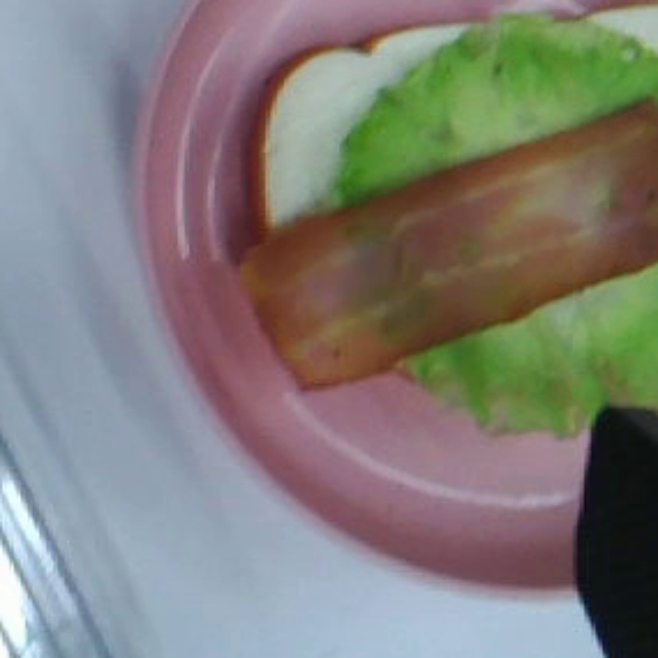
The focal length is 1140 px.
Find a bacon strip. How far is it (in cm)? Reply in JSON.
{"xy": [462, 250], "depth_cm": 29.8}
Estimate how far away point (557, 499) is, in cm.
32.5
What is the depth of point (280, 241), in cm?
30.2
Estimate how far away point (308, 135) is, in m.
0.311
